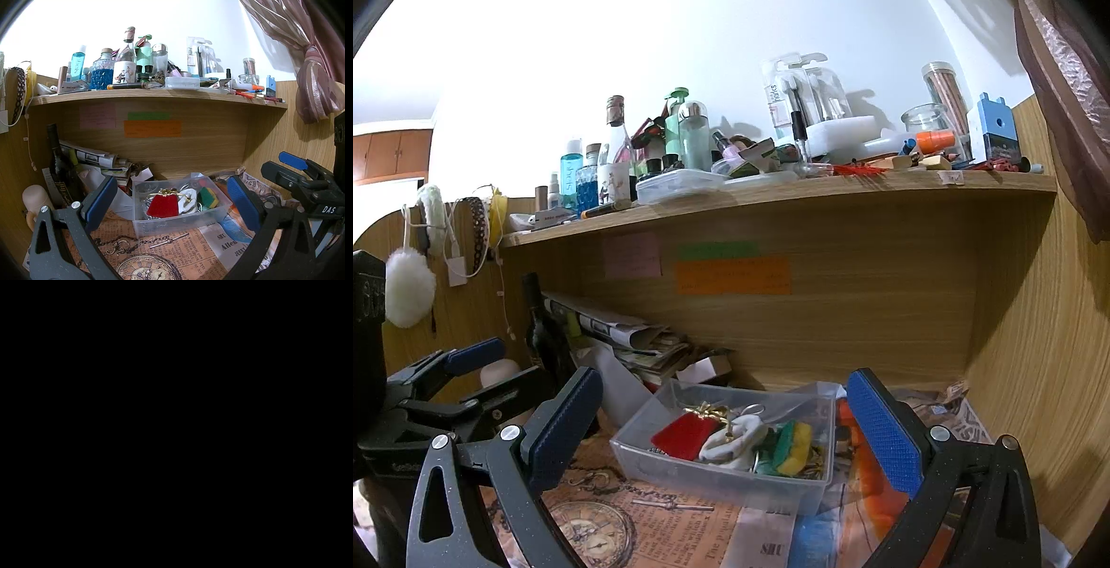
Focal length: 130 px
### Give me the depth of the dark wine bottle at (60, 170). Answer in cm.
21.6 centimetres.

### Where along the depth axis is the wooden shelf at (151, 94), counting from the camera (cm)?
23.1 centimetres.

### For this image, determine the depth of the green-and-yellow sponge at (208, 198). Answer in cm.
32.6 centimetres.

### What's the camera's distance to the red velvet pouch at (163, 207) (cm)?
29.6 centimetres.

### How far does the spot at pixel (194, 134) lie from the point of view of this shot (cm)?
49.8 centimetres.

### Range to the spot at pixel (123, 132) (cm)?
44.6 centimetres.

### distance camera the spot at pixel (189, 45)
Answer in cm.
37.1 centimetres.

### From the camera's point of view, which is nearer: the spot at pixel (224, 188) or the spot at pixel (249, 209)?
The spot at pixel (249, 209).

